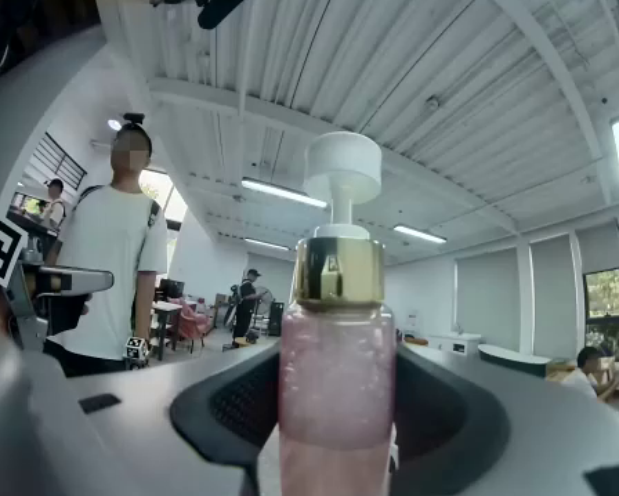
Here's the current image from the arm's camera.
| farther from camera (point (158, 260) vs point (225, 337)) | point (225, 337) |
| range point (225, 337) to point (213, 267) (m) | 2.51 |
| front-most of point (475, 86), point (213, 267) | point (475, 86) |
